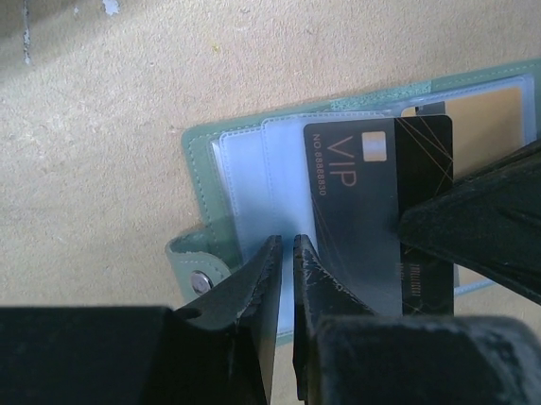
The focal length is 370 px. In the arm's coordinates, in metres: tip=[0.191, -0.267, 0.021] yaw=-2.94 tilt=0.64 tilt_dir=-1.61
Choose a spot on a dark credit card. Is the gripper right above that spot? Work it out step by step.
Dark credit card: at (375, 168)
Spot straight below the gripper: (284, 235)
Offset right in the image ≈ 0.034 m
Offset up in the image ≈ 0.031 m
Image right, in the arm's axes = (cos(yaw), sin(yaw)) = (cos(-2.94), sin(-2.94)) = (-0.980, -0.200)
Image up, in the arm's axes = (-sin(yaw), cos(yaw)) = (0.200, -0.980)
Move = offset right × image right + offset up × image up = 0.034 × (-0.980, -0.200) + 0.031 × (0.200, -0.980) = (-0.027, -0.037) m
New position = tip + move = (0.191, -0.267) + (-0.027, -0.037) = (0.164, -0.304) m
Length of the move = √((-0.027)² + (-0.037)²) = 0.046 m
Lined up (within 0.02 m)? 0.046 ≥ 0.02, so no
